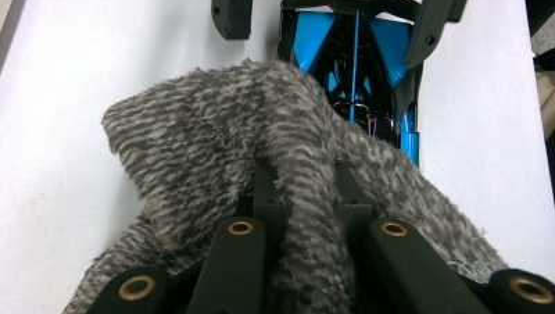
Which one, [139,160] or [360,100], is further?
[360,100]

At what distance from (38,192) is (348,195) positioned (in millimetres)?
149

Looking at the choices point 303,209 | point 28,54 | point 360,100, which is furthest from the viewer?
point 28,54

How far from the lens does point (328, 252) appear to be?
0.219 ft

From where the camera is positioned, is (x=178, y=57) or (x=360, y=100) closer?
(x=360, y=100)

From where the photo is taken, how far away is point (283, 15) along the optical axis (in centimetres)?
14.2

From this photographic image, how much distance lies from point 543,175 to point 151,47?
21.4 cm

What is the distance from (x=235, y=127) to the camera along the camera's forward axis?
87 mm

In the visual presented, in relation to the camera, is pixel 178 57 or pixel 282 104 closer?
pixel 282 104

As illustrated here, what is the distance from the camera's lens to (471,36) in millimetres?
172

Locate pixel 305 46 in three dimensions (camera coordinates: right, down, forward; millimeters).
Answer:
(13, -50, 136)

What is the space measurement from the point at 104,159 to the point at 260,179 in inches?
4.12

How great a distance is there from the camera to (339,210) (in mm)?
73

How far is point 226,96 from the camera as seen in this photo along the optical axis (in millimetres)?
86

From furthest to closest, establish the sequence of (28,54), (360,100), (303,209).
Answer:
(28,54) → (360,100) → (303,209)

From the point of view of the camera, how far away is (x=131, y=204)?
0.14 meters

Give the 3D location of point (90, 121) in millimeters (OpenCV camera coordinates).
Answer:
(-96, -18, 152)

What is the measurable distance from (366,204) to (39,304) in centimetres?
14.8

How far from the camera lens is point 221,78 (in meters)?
0.09

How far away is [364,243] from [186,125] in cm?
5.6

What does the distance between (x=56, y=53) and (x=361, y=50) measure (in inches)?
6.35

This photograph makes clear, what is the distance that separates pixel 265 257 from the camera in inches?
2.37

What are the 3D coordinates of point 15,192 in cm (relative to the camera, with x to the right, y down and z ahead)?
(-12.6, 1.7, 14.2)
